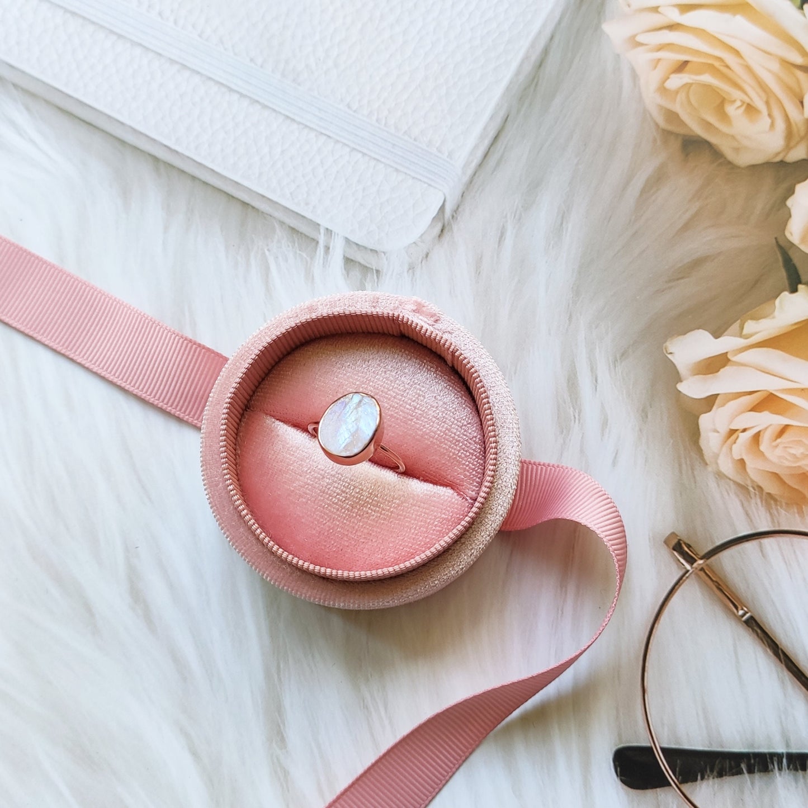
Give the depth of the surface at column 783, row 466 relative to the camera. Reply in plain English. The depth of the surface at column 783, row 466 is 0.232 meters.
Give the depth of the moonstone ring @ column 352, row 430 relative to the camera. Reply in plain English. The depth of the moonstone ring @ column 352, row 430 is 0.207 meters.
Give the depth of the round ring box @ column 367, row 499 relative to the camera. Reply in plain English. The depth of the round ring box @ column 367, row 499 is 0.219 meters.
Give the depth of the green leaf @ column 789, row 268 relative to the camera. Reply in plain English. The depth of the green leaf @ column 789, row 268 is 0.235 meters.
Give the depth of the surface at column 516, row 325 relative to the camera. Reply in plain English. The depth of the surface at column 516, row 325 is 0.243 meters.
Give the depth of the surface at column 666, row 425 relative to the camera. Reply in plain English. The depth of the surface at column 666, row 425 is 0.239 meters.
